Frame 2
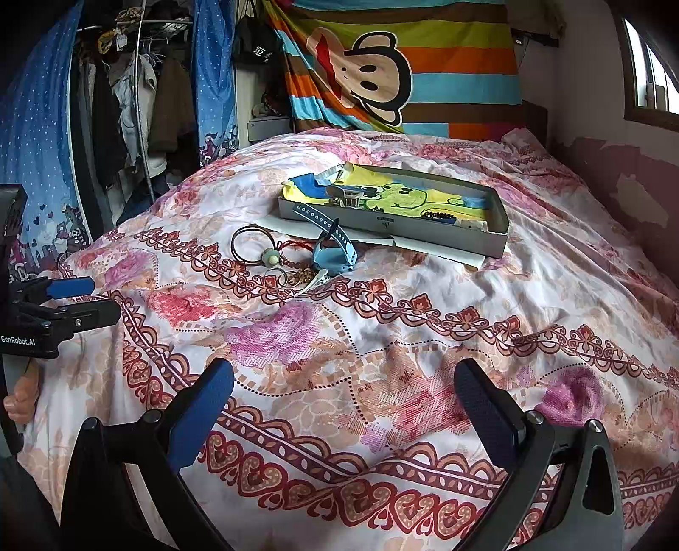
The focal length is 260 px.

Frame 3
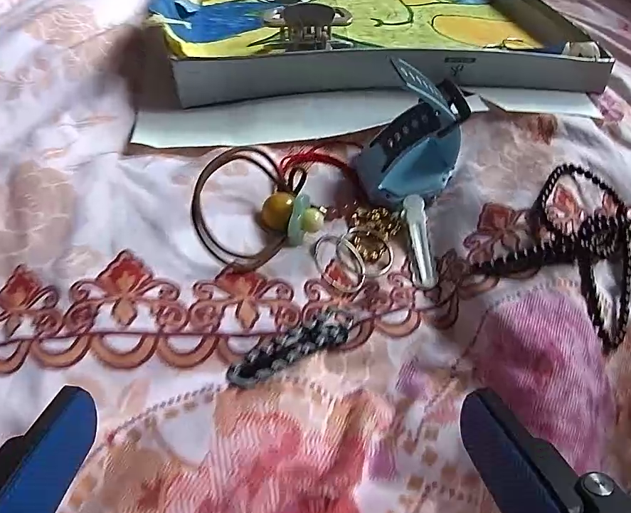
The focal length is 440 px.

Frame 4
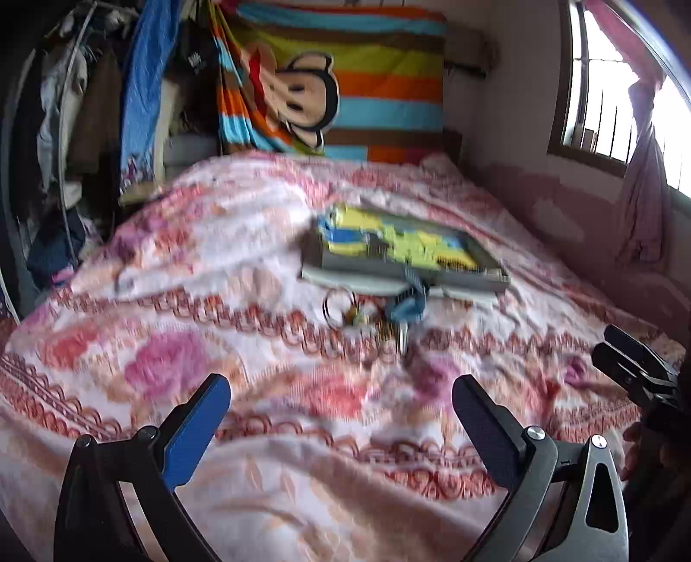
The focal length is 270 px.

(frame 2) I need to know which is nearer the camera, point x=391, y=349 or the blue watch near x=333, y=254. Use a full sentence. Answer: Of point x=391, y=349 and the blue watch near x=333, y=254, the camera is closer to point x=391, y=349.
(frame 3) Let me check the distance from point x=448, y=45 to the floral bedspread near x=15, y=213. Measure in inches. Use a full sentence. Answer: The actual distance between point x=448, y=45 and the floral bedspread near x=15, y=213 is close to 13.1 inches.
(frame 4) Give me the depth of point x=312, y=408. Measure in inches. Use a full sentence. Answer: Relative to the camera, point x=312, y=408 sits at a depth of 7.8 inches.
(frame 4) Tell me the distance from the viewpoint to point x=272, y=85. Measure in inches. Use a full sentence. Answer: Point x=272, y=85 lies at roughly 45.3 inches from the camera.
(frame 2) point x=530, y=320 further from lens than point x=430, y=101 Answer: No
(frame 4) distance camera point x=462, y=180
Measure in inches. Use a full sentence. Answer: The distance from the camera to point x=462, y=180 is 54.4 inches.
